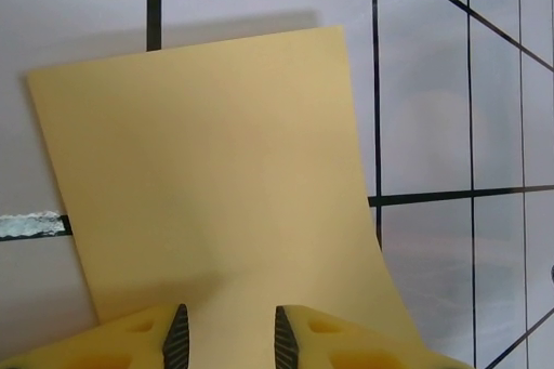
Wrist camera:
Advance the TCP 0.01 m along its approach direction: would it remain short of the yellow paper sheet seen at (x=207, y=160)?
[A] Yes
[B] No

[A] Yes

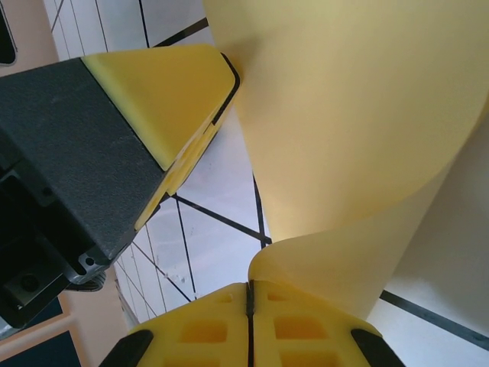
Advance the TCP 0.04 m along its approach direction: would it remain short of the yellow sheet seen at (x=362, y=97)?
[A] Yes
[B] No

[B] No

